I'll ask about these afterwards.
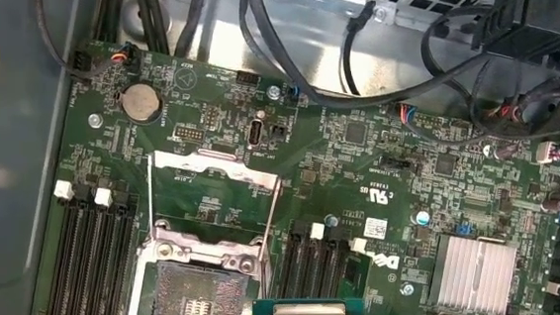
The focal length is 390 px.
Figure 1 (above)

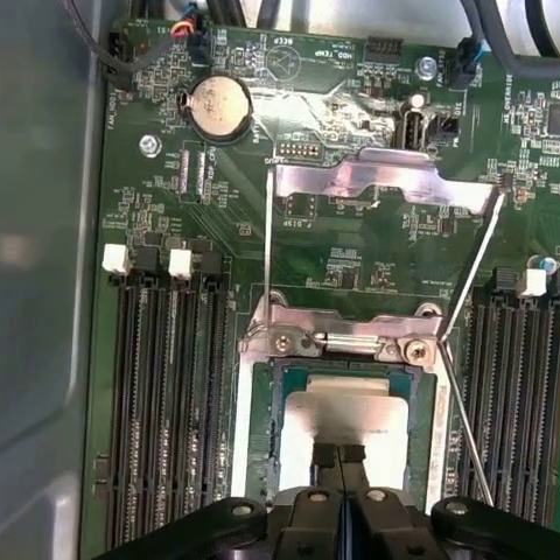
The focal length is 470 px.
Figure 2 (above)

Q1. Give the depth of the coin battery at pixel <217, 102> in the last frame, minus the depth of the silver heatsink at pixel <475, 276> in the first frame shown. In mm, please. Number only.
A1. -75

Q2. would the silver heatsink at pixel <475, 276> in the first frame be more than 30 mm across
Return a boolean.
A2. true

